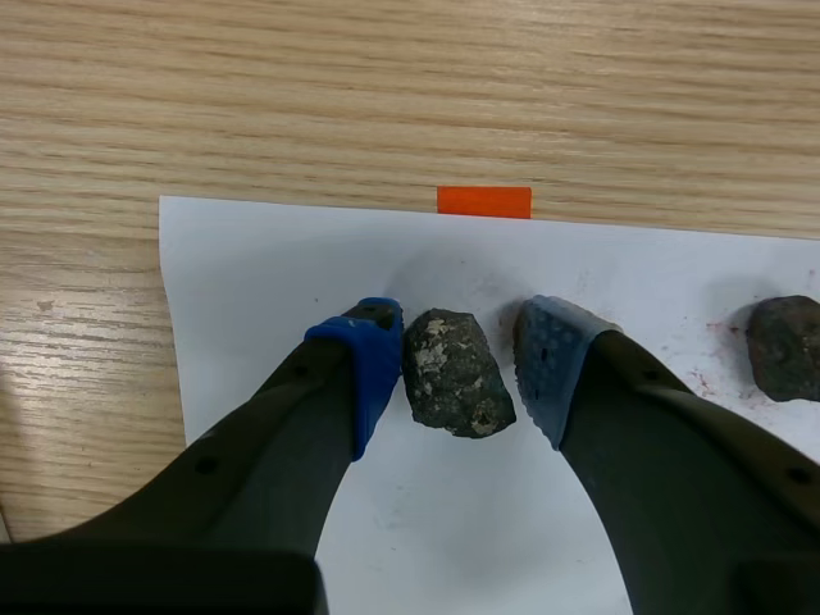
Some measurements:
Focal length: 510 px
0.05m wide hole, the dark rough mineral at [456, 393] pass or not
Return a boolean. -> true
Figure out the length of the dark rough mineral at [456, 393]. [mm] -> approx. 33mm
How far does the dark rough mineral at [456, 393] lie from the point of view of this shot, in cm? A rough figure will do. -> approx. 12cm
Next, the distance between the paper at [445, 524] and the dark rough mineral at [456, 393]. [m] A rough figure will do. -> approx. 0.05m
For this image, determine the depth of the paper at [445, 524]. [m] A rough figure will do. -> approx. 0.14m
